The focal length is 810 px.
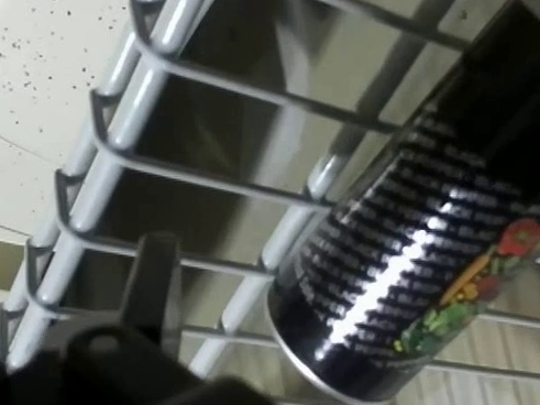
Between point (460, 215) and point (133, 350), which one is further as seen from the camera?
point (460, 215)

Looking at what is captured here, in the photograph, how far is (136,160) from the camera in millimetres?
177

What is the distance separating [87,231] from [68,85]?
0.256 metres

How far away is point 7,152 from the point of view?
0.445 m

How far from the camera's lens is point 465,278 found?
166 mm

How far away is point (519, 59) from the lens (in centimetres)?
15.0

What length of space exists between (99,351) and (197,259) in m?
0.086

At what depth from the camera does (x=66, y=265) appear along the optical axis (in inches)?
7.56

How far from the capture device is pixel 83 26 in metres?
0.398

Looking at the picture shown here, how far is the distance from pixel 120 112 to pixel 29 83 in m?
0.270

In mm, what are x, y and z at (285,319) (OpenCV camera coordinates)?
(3, 27, 186)

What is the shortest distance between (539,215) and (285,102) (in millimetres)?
58

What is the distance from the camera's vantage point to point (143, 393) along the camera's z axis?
0.104m

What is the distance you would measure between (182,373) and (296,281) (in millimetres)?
79

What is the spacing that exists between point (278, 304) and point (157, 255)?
5.2 centimetres

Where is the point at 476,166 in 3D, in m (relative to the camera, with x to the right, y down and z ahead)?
(0.040, -0.007, 0.156)

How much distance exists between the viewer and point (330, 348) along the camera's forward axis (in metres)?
0.181

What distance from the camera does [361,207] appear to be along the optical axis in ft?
0.576

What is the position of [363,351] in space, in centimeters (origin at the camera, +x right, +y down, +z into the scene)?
(2.0, 3.2, 17.8)
